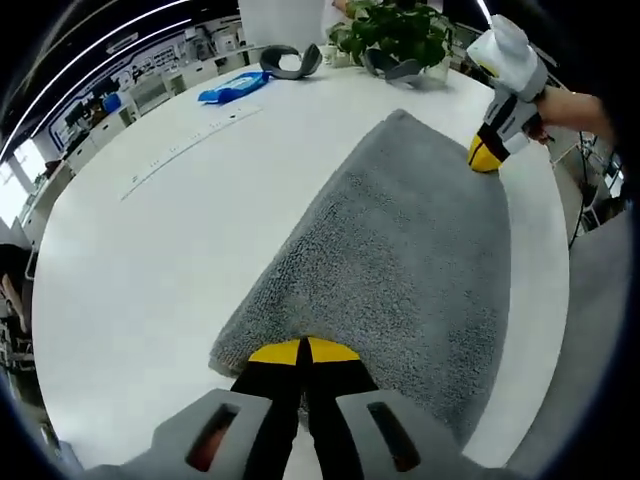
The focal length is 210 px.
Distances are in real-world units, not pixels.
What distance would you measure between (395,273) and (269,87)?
1.646 ft

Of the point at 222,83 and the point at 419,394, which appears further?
the point at 222,83

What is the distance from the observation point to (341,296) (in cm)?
12.6

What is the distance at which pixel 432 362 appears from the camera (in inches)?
4.04

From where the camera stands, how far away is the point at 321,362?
0.271 feet

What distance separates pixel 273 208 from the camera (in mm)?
183

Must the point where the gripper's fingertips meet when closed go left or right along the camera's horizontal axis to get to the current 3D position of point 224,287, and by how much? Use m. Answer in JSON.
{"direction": "left", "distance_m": 0.063}

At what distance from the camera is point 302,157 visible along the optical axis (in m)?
0.222

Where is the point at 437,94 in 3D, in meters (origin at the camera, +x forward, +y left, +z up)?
(0.386, -0.336, 0.400)

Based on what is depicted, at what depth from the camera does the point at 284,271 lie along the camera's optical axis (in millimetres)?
131

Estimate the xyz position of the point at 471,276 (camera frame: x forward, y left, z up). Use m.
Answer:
(0.130, -0.125, -0.026)

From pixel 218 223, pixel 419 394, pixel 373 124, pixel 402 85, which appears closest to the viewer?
pixel 419 394

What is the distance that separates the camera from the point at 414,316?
0.118 m

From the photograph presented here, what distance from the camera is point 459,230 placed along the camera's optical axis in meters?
0.151

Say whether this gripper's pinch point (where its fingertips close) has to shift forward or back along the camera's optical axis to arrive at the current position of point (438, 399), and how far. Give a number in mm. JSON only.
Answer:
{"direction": "back", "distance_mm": 34}

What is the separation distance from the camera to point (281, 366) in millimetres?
80

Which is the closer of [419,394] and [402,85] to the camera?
[419,394]

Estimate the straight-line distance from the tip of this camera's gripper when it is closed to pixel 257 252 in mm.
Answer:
69

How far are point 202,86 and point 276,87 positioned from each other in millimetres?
426

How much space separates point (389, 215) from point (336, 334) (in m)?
0.098

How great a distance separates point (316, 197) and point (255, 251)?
0.067 m

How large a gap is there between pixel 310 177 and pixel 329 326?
0.142 metres

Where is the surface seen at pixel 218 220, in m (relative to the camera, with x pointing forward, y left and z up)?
(0.181, 0.086, 0.021)

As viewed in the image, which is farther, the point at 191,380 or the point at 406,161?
the point at 406,161

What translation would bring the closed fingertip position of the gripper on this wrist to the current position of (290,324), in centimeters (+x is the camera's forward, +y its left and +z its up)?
(-0.8, 1.0, 0.3)

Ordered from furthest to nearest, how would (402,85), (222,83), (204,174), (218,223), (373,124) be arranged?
(222,83)
(402,85)
(373,124)
(204,174)
(218,223)

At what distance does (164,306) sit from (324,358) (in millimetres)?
137
